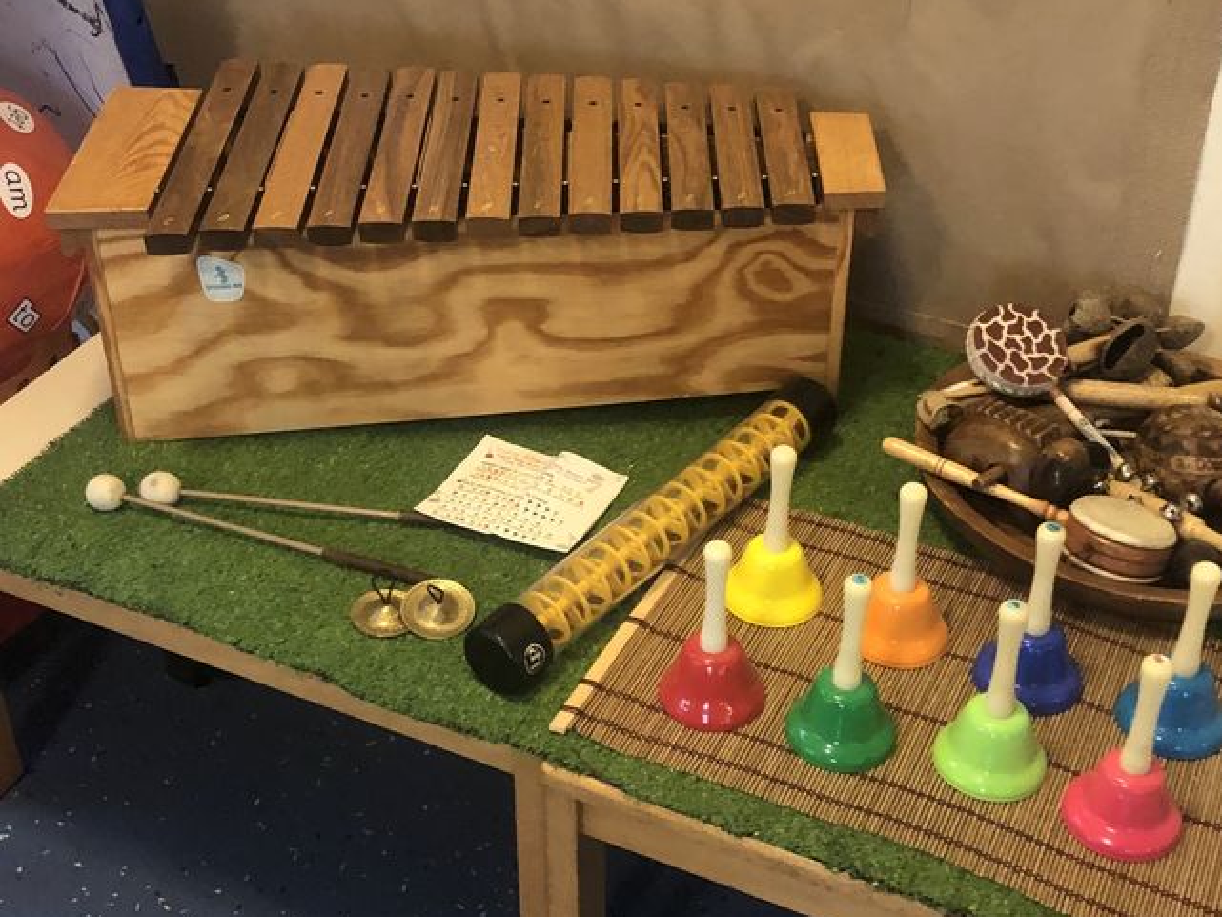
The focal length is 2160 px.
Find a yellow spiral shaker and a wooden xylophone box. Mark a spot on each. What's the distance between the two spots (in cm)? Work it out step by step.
Yellow spiral shaker: at (639, 542), depth ≈ 169.3 cm
Wooden xylophone box: at (460, 243), depth ≈ 173.8 cm
Difference across the image ≈ 28.0 cm
Depth difference = 173.8 − 169.3 = 4.5 cm
Straight-line distance = √(difference across the image² + depth difference²) = √(28.0² + 4.5²) = 28.4 cm
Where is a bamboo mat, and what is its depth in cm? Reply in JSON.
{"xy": [929, 698], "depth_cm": 159.8}
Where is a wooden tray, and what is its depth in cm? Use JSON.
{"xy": [1144, 599], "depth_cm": 159.4}
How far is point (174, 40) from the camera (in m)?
2.14
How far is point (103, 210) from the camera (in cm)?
168.7
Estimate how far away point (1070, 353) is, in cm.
179.5
